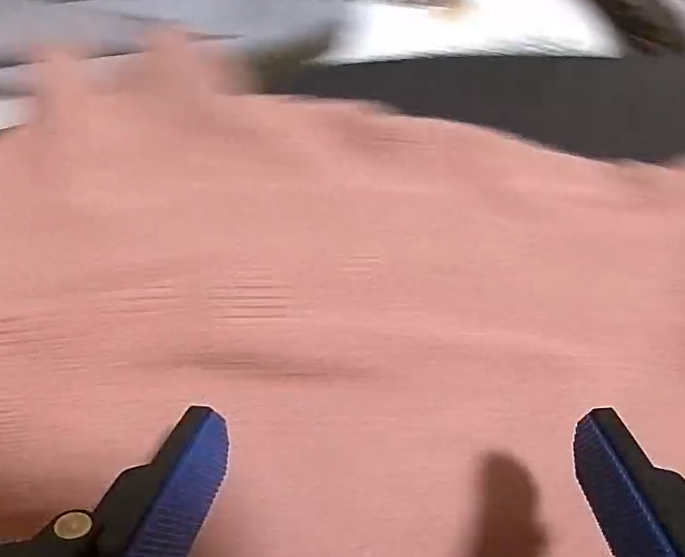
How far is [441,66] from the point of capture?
331 mm

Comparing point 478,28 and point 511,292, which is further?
point 478,28

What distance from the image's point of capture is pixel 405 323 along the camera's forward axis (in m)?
0.167

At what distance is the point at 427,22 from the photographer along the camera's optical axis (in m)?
0.565

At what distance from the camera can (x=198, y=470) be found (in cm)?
9.8

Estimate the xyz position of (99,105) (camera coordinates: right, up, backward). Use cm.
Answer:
(-11.4, 7.8, -22.7)

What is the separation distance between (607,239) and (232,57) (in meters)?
0.435

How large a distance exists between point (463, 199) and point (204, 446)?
138 mm

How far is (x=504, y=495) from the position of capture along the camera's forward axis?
140 mm

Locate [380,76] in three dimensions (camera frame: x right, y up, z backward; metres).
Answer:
(0.022, 0.124, -0.320)

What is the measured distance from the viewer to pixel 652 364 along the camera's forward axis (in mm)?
165

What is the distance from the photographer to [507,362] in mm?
163

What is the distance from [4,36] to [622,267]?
610 millimetres

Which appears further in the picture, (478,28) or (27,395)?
(478,28)

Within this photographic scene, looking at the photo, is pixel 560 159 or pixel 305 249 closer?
pixel 305 249

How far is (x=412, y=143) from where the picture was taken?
0.727 ft

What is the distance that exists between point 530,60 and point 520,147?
16.7 cm

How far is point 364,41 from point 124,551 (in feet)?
1.846

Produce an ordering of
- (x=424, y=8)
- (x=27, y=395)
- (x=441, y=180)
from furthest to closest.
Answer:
(x=424, y=8) → (x=441, y=180) → (x=27, y=395)

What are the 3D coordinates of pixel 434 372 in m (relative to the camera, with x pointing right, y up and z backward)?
(0.027, -0.028, -0.160)

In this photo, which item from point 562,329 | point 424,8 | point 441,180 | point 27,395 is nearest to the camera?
point 27,395

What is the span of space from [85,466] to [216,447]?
0.052 m

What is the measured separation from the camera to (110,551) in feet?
0.225
